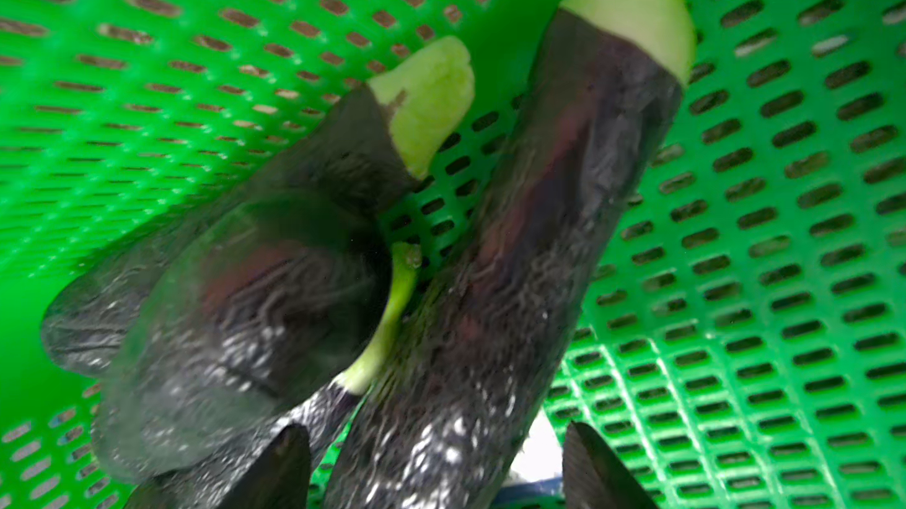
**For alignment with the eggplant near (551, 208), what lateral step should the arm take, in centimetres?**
2.2cm right

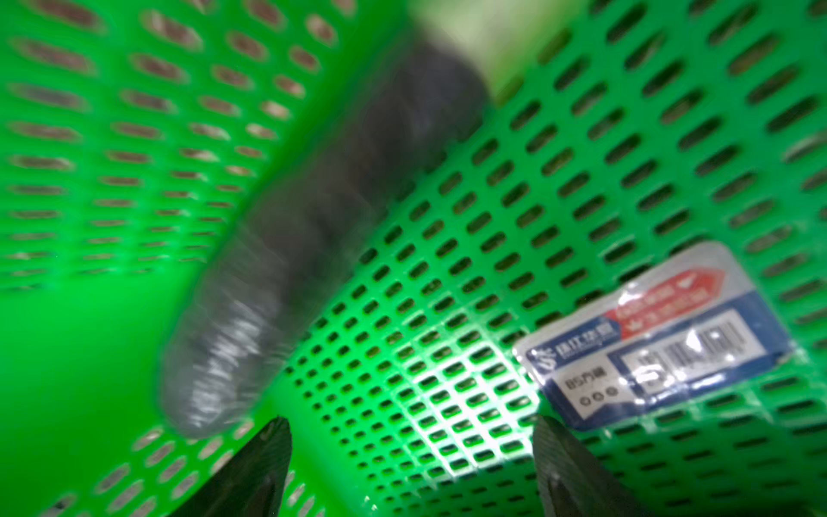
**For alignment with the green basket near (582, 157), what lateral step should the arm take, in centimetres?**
4.1cm right

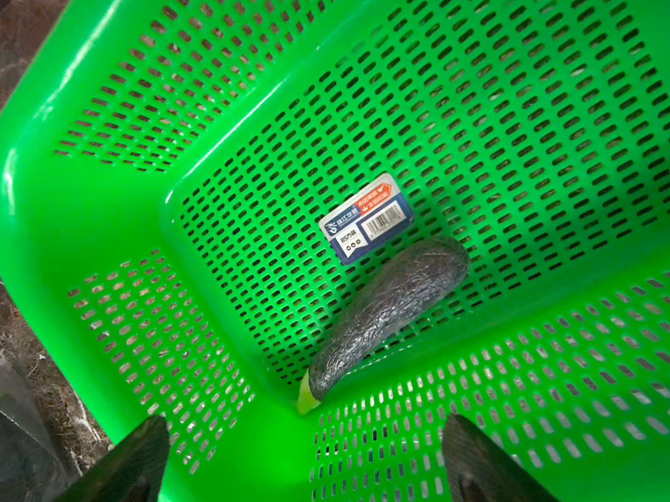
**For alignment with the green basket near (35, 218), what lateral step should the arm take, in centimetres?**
14.5cm left

